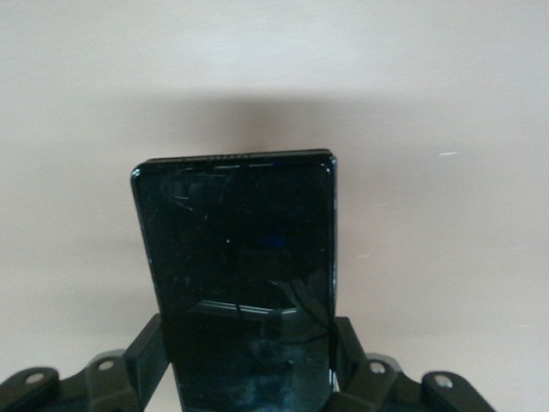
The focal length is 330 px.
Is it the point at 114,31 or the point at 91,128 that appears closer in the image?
the point at 114,31

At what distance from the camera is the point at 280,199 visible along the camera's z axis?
0.113 metres

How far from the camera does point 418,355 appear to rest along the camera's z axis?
0.292m

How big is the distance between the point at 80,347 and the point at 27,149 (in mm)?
171

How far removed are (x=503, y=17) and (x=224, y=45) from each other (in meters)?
0.171

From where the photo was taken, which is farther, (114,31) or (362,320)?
(362,320)

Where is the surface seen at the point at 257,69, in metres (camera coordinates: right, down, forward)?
(-0.012, -0.087, 0.209)

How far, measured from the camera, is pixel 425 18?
0.200 m

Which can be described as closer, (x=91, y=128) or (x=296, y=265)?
(x=296, y=265)

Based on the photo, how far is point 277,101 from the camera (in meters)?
0.216

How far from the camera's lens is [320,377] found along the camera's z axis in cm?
13.8

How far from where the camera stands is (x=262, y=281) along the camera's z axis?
124mm

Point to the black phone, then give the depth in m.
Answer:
(236, 249), 0.120 m

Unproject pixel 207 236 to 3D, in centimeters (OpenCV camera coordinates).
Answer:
(-2.5, 1.0, 11.9)

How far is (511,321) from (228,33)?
31.6cm

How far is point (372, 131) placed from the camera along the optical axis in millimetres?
224

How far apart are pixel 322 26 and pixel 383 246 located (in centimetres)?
16.0

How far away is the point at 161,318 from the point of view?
0.134 metres
